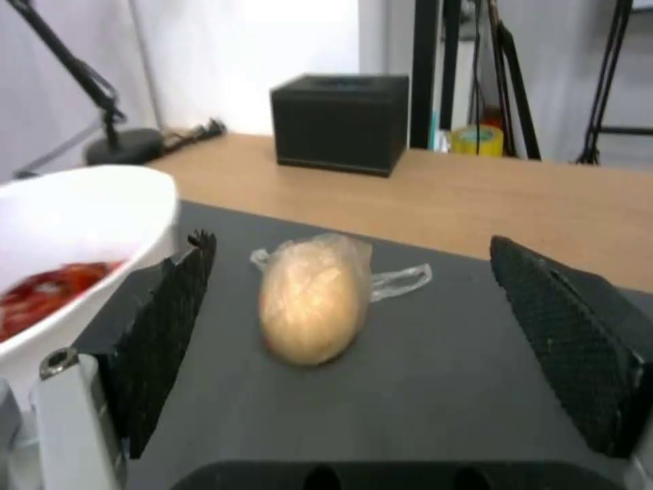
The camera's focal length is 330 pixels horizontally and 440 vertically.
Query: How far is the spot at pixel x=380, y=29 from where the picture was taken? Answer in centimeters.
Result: 65.7 cm
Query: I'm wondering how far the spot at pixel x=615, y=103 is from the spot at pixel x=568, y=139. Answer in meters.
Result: 0.287 m
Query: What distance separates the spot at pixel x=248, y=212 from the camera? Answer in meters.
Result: 0.437 m
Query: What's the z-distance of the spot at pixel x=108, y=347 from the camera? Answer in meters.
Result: 0.071 m
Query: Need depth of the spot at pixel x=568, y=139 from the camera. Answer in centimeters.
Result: 233.4 cm
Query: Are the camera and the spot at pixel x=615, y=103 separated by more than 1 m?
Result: Yes
